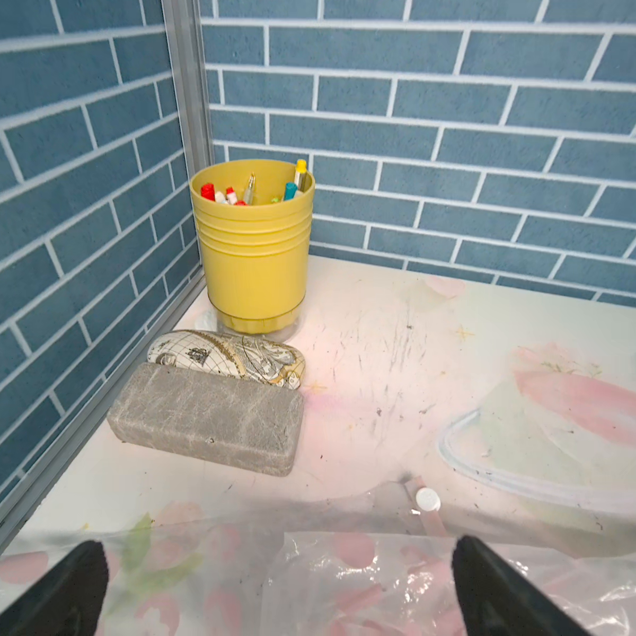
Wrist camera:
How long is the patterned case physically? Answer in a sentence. Tip to tip, the patterned case measures about 15.3cm.
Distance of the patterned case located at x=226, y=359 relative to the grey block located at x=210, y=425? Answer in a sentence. distance from the grey block to the patterned case is roughly 6.9cm
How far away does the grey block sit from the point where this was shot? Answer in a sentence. The grey block appears at a camera distance of 29.0cm.
